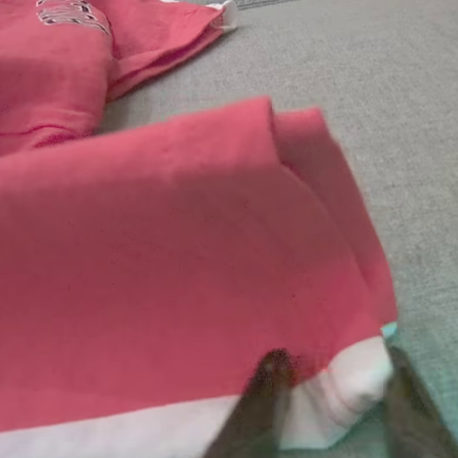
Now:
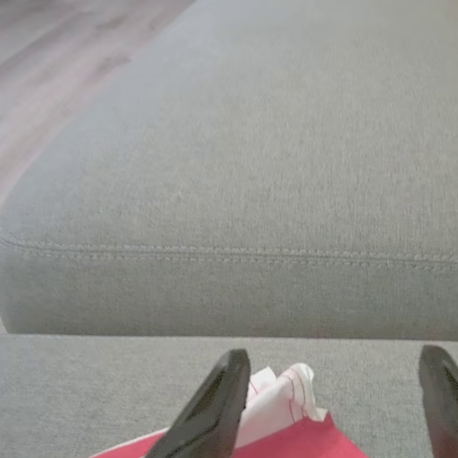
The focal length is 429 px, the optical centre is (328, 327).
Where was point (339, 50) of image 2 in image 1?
out of view
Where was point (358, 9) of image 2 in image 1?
out of view
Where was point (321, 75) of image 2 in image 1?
out of view
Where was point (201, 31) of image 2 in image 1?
out of view
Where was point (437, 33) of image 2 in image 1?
out of view
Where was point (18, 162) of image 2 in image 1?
out of view
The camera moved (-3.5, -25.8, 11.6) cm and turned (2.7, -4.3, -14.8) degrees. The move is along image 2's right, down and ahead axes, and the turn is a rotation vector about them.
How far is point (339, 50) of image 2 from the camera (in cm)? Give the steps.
Match in image 1: out of view, so can't triangulate
Depth by eye ≈ 50.0 cm
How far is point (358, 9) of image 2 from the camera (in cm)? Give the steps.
Match in image 1: out of view, so can't triangulate
Depth by eye ≈ 62.6 cm
